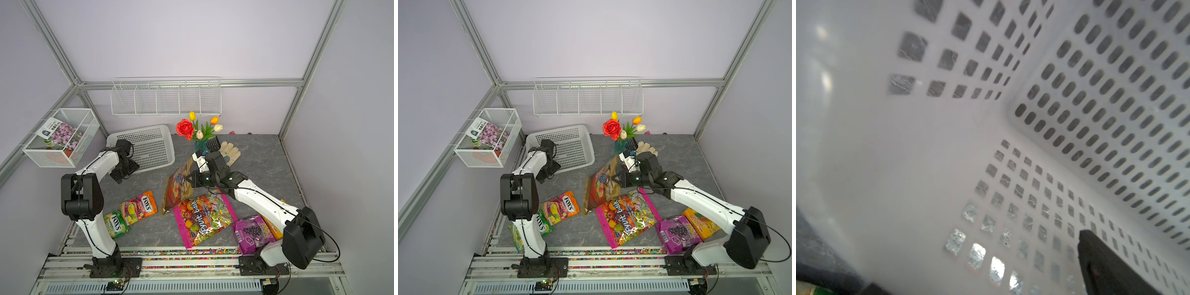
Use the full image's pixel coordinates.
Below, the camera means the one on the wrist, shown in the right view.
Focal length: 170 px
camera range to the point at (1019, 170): 0.135 metres
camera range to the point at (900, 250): 0.068 metres
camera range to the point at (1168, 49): 0.115 metres
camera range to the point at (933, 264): 0.072 metres
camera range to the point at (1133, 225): 0.165 metres
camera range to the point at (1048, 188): 0.141 metres
